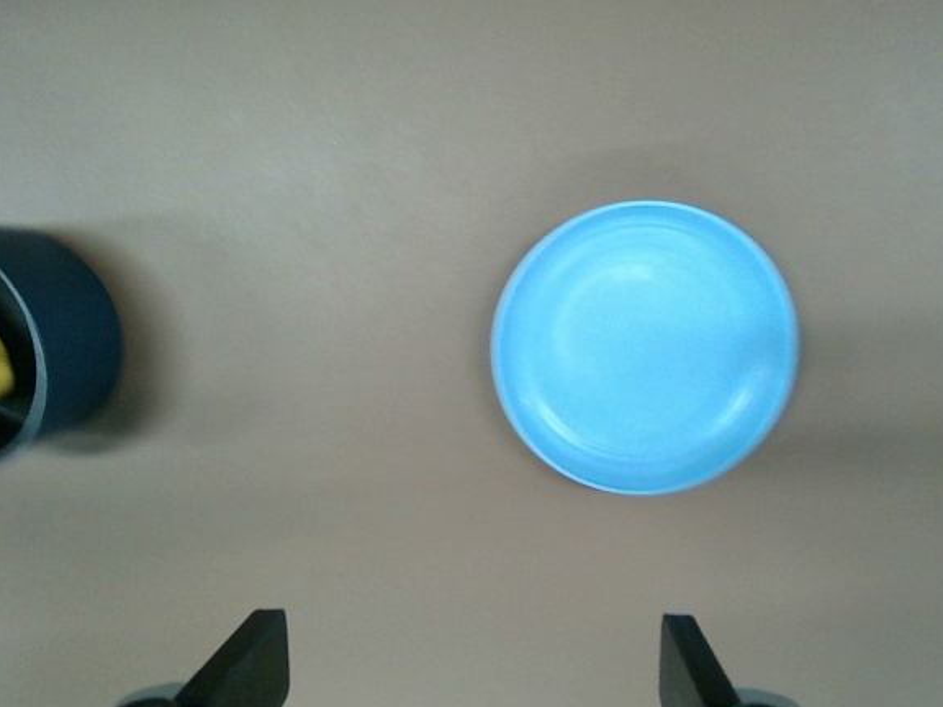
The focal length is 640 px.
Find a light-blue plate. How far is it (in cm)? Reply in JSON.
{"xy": [645, 326], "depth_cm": 43.6}
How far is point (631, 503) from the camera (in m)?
0.472
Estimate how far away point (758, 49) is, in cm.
39.7
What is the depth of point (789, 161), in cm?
41.0
